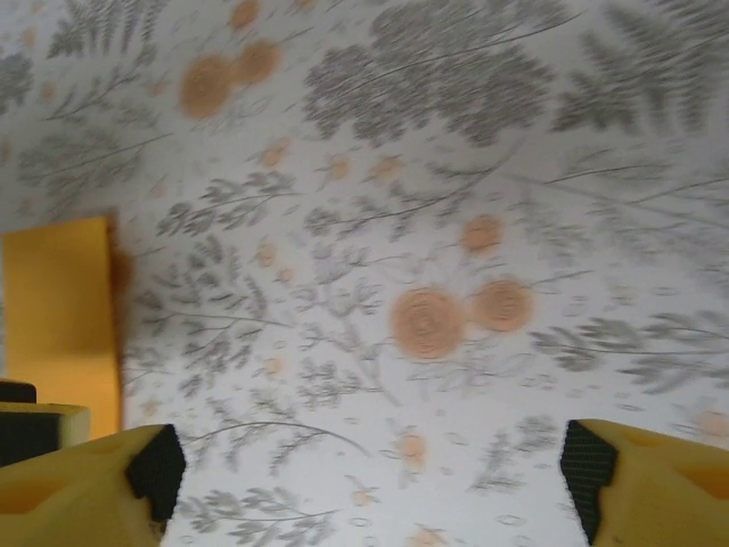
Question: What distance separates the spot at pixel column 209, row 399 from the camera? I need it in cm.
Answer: 27.9

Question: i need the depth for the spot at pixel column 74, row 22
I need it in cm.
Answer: 35.1

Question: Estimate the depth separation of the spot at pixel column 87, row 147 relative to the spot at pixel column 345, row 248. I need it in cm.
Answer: 7.4

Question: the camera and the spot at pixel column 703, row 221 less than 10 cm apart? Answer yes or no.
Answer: no

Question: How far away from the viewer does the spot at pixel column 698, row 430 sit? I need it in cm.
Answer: 19.7

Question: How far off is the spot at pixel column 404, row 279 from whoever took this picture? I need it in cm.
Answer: 24.7

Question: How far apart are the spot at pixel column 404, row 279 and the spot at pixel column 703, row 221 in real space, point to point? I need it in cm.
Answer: 14.5

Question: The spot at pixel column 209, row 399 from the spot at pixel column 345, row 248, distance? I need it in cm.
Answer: 13.0

